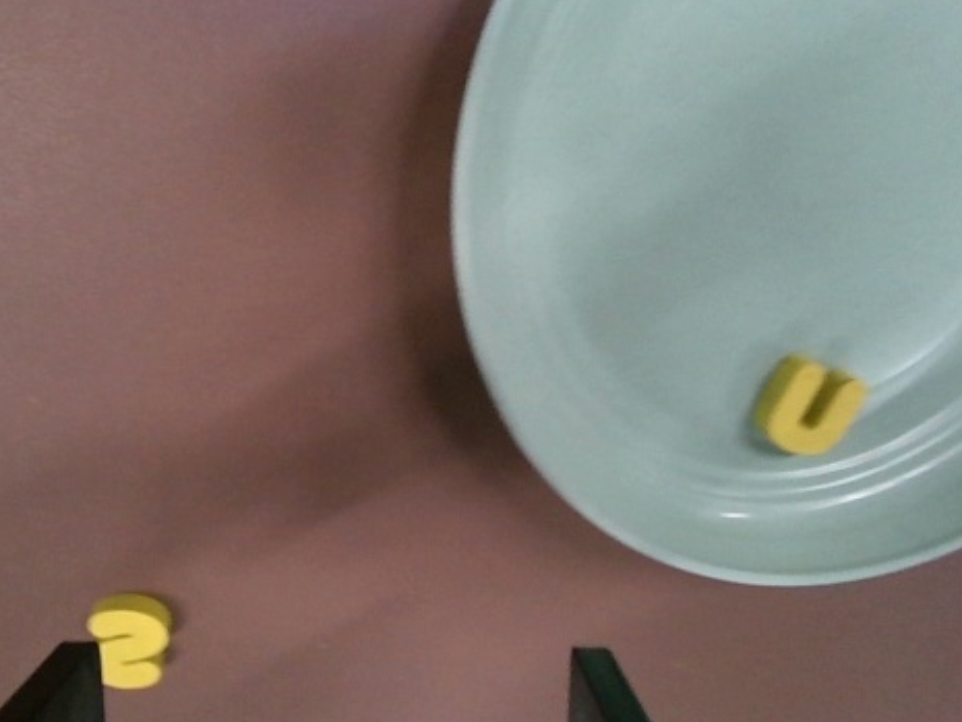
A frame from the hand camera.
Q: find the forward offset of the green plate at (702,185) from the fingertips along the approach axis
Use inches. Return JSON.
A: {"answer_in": 1.5}
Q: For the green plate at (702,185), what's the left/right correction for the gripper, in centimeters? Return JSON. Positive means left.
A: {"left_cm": -8.5}
